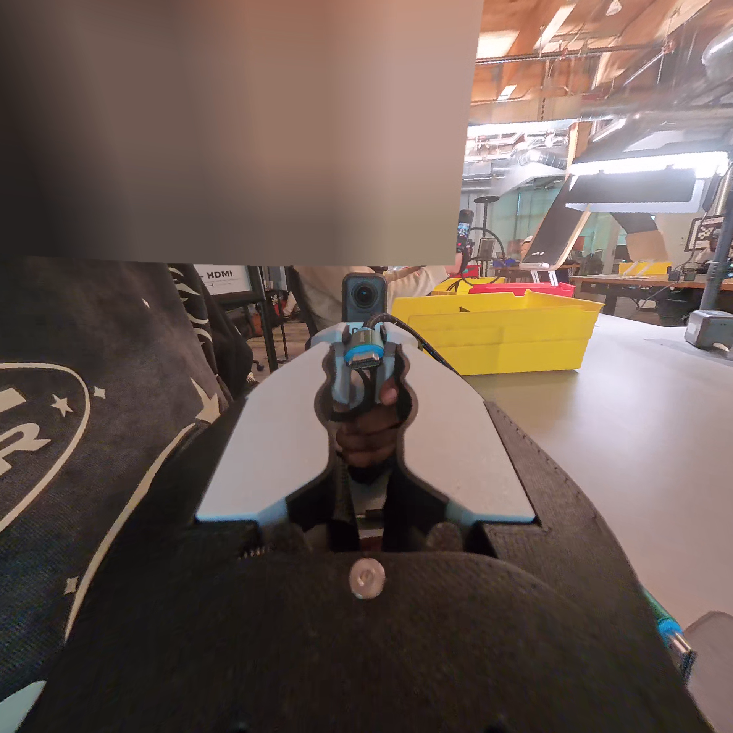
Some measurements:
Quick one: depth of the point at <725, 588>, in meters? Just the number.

0.165

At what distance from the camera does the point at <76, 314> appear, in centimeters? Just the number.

17.4

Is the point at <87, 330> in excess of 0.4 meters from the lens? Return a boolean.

false

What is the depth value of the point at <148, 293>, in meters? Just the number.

0.240

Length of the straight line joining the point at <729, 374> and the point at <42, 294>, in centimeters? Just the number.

75.3

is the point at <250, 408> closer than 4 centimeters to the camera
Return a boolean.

false

